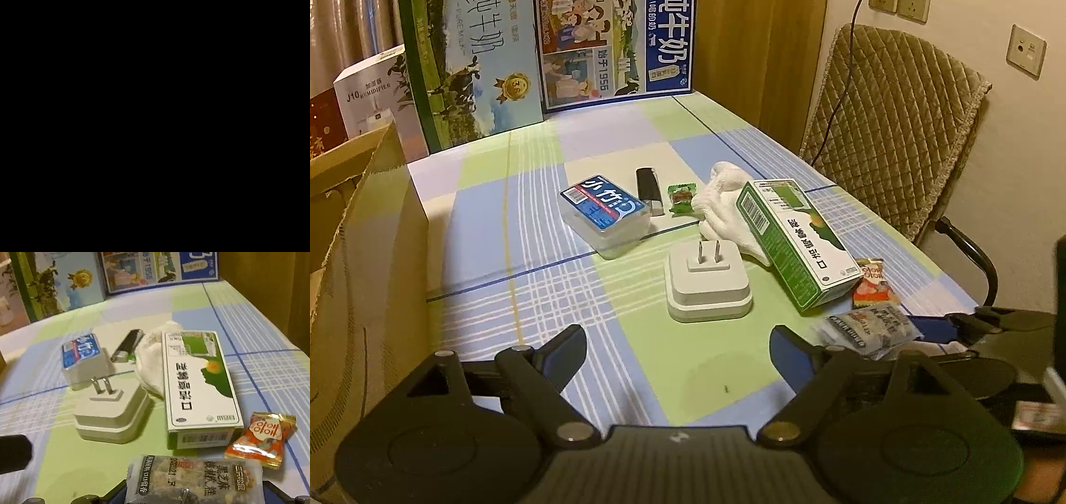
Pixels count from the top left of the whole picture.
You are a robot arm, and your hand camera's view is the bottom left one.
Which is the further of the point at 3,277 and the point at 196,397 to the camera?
the point at 3,277

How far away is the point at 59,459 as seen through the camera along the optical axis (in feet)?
0.726

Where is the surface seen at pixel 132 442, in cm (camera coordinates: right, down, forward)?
(-2.1, 5.7, 22.2)

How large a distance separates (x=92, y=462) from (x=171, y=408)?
89 mm

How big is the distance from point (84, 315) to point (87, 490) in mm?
433

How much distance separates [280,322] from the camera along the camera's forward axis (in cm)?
77.9

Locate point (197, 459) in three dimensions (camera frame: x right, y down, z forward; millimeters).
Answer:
(23, 43, 129)

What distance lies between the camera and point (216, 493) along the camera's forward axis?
111 millimetres

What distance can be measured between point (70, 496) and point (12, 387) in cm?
25.0

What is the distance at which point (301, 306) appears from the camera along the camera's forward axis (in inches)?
29.47

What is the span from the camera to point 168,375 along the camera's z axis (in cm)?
21.1

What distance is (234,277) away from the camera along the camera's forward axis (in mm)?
689

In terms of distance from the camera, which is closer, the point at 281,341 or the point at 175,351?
the point at 175,351

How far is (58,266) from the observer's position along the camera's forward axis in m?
0.533

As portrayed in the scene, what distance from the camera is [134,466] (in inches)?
5.14

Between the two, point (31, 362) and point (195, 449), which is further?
point (31, 362)

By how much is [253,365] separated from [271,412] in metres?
0.098
